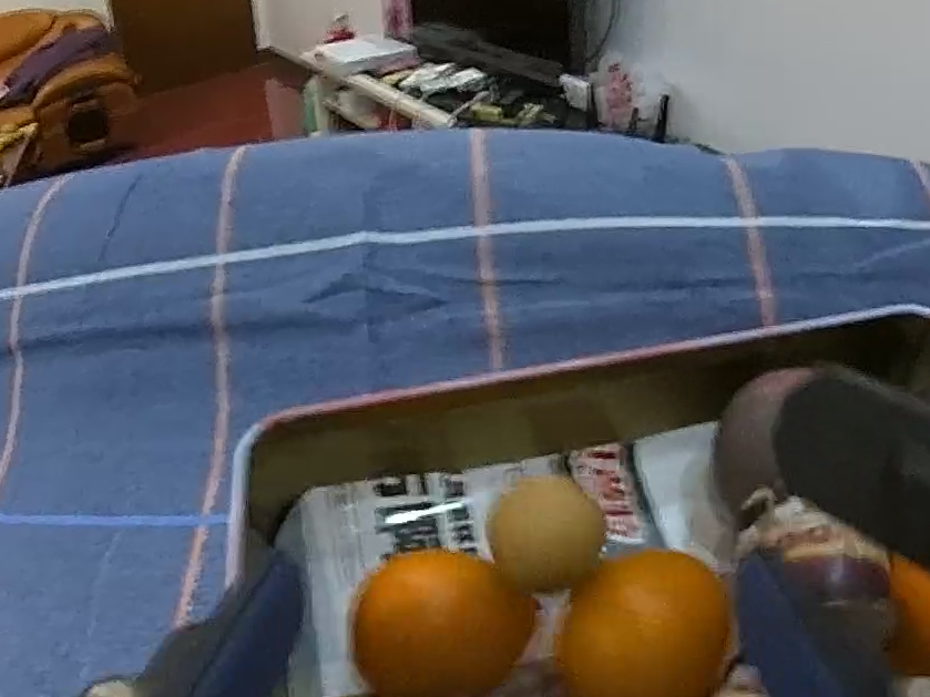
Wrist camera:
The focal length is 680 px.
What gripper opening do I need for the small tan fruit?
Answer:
0.025 m
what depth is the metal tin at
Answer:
0.155 m
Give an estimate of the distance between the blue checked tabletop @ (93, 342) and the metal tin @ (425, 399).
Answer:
0.137 m
